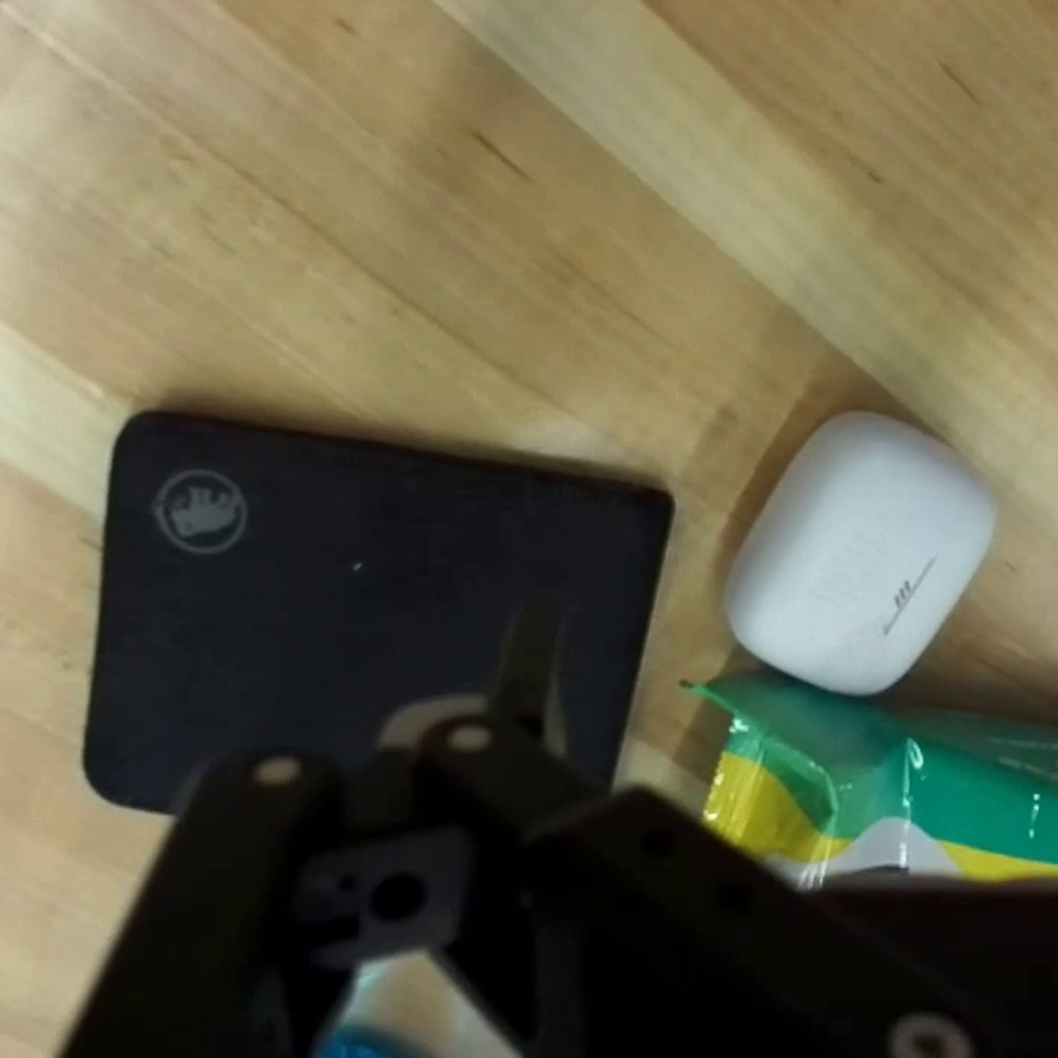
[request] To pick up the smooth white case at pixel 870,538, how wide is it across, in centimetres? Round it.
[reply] about 5 cm
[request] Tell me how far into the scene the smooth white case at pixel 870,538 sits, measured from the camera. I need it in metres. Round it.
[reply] about 0.23 m
